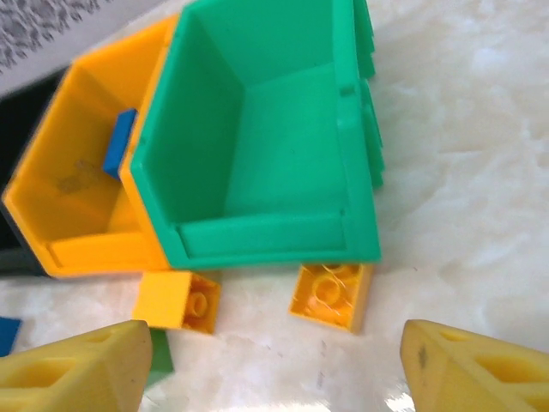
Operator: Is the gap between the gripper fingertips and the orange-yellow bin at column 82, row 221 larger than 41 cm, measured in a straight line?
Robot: No.
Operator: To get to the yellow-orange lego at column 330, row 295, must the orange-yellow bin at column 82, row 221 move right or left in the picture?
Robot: right
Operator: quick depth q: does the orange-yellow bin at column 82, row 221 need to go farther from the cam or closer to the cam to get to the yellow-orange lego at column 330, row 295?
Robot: closer
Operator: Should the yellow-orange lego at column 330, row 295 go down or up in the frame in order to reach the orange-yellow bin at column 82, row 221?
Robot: up
